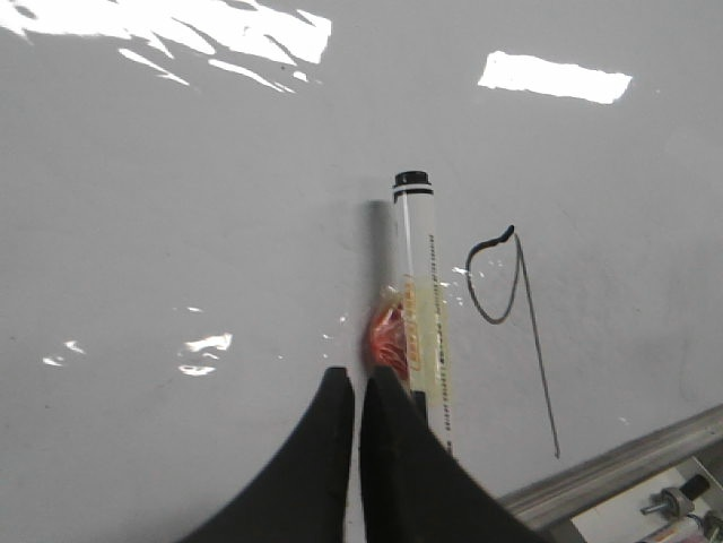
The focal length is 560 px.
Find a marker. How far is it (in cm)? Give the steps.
Location: (423, 306)
Opposite edges: (402, 314), (444, 310)
Apparent size = √((444 - 402)² + (314 - 310)²) = 42 px
Physical size ≈ 1.6 cm
Depth = focal length · physical size / apparent size = 560 · 1.6 / 42 = 21.3 cm
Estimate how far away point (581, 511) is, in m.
0.269
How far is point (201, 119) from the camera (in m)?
0.193
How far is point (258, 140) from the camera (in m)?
0.203
